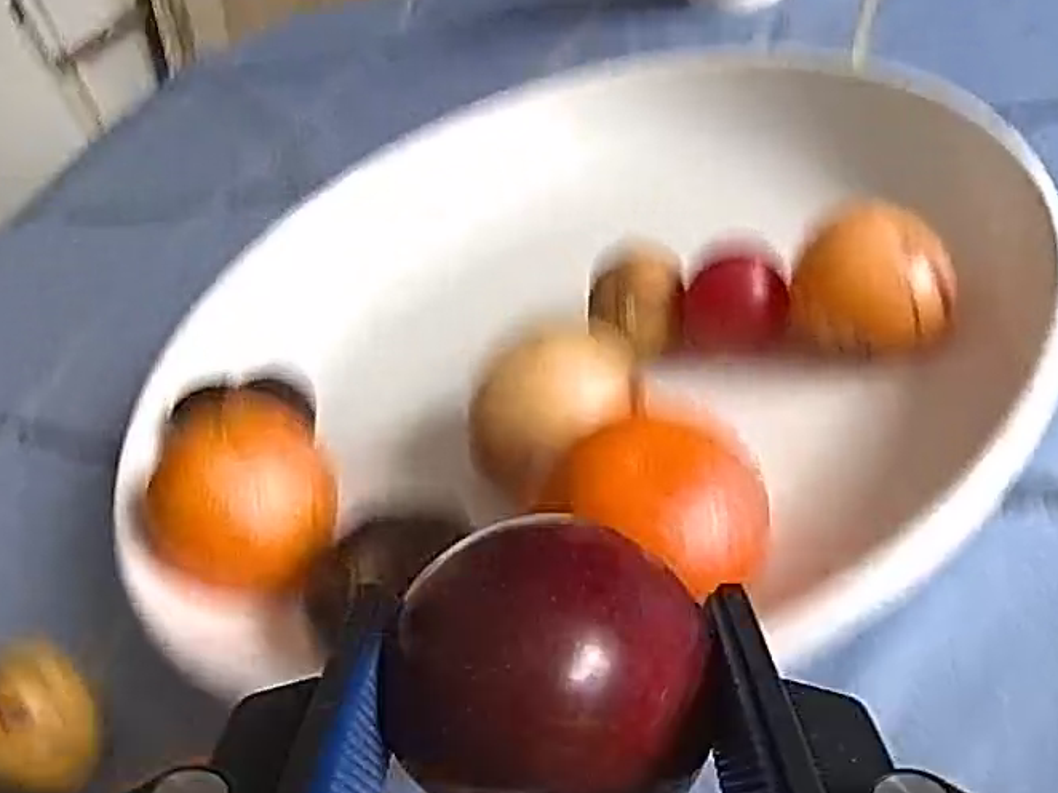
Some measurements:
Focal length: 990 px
1. Jaw opening for the small red tomato at column 739, row 293 in centimetres? No need to be exact.
3 cm
2. What's the depth of the white plate in this frame in centimetres? No need to be exact.
34 cm
3. Find the distance between the orange-brown round fruit at column 242, row 488 and the camera. (Unit: centimetres) No need to be exact.
22 cm
